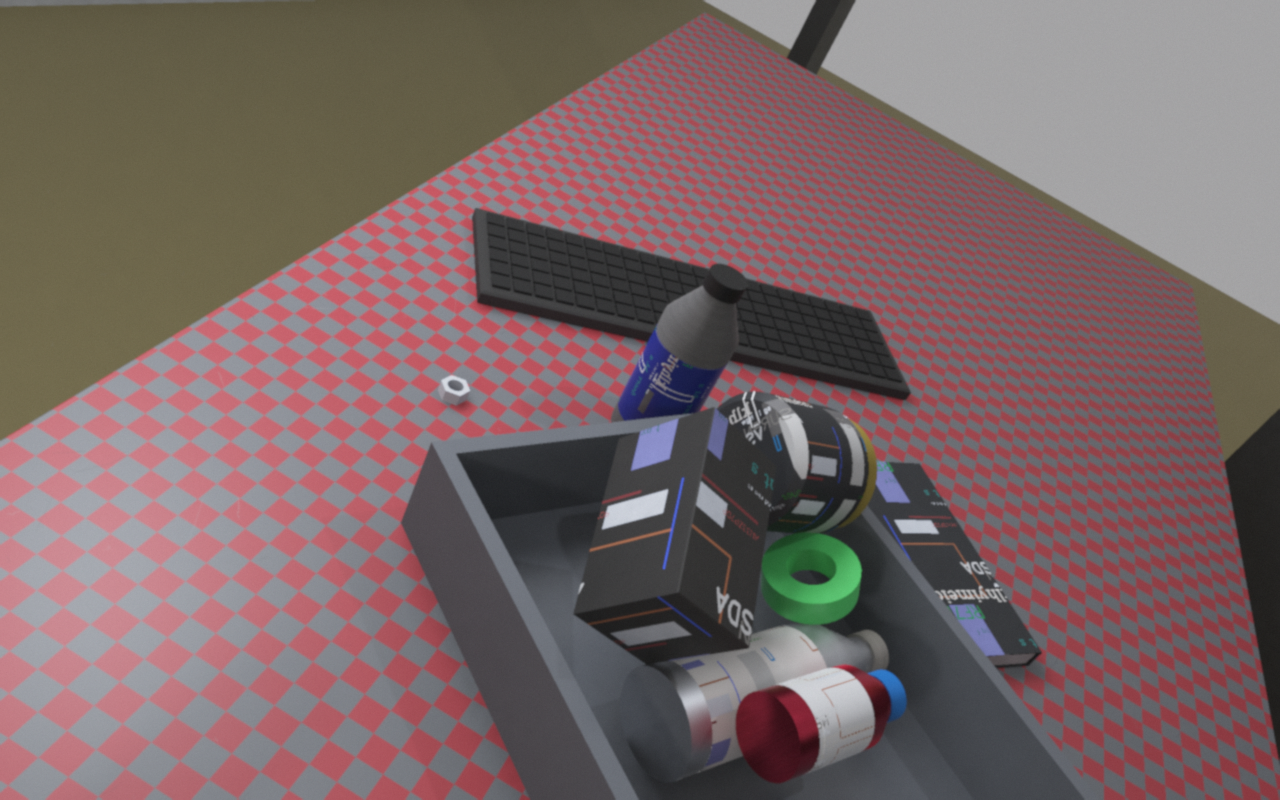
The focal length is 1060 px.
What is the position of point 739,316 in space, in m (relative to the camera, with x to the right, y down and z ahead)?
(0.095, -0.080, 1.010)

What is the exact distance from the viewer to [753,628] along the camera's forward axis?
729mm

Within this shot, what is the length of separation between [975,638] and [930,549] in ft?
0.278

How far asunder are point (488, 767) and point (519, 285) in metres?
0.438

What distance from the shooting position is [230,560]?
24.05 inches

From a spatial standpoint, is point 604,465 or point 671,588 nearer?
point 671,588

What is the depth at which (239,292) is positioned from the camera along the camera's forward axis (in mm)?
2168

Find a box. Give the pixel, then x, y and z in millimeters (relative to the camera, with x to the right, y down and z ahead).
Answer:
(679, 541), at (21, 74, 552)

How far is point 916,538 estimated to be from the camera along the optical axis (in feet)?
2.795

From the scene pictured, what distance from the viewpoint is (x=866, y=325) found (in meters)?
1.090

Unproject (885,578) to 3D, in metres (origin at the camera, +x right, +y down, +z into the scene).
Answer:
(0.171, 0.124, 0.738)

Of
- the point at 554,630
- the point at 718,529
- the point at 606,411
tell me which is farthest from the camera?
the point at 606,411

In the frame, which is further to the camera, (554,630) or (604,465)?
(604,465)

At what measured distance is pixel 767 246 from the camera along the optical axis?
117.4cm

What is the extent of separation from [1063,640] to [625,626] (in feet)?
1.504

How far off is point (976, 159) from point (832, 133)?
135.98 inches

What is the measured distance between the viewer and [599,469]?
73.0 centimetres

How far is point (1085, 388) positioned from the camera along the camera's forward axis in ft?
4.013
